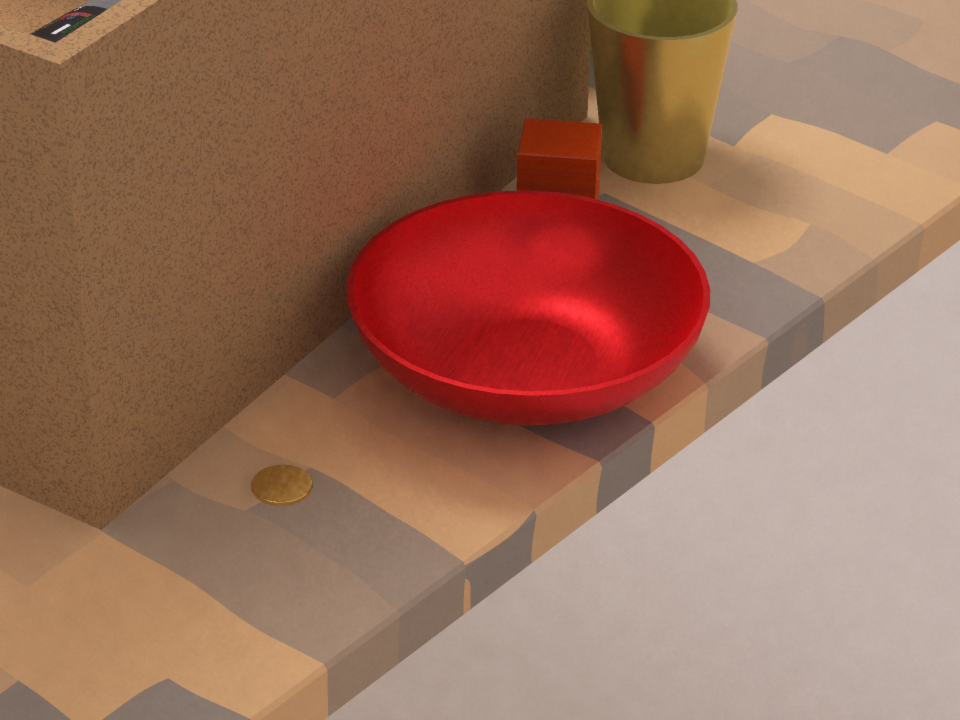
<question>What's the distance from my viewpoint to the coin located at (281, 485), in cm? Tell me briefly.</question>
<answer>I'd estimate 114.6 cm.</answer>
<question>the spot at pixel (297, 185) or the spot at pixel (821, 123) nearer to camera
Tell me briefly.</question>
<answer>The spot at pixel (297, 185) is nearer.</answer>
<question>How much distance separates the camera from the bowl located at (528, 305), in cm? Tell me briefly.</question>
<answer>The bowl located at (528, 305) sits about 125.2 cm away.</answer>
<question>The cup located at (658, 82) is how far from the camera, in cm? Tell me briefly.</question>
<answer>The cup located at (658, 82) sits about 130.5 cm away.</answer>
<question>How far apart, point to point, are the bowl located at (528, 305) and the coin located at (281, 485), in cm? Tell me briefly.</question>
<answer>Straight line: 16.9 cm.</answer>
